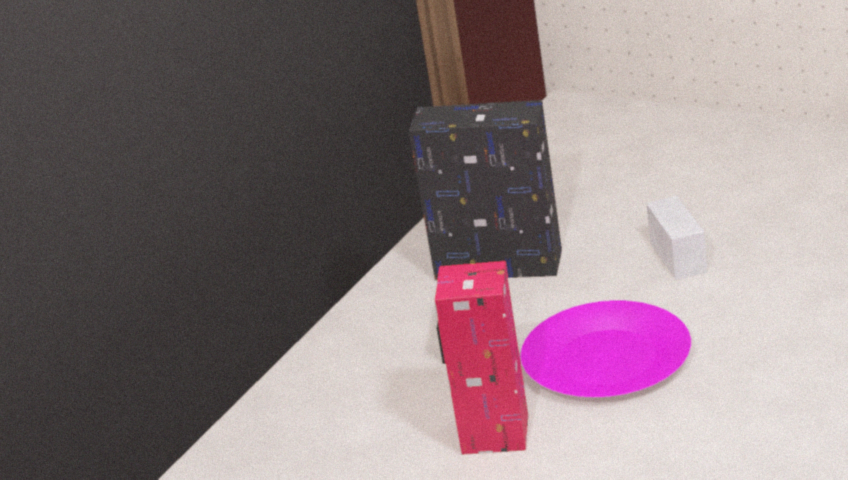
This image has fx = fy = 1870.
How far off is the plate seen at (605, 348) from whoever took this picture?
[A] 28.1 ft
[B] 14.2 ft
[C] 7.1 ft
C
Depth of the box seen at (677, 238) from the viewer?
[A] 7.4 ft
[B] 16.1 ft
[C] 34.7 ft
A
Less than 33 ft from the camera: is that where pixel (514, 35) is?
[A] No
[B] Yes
B
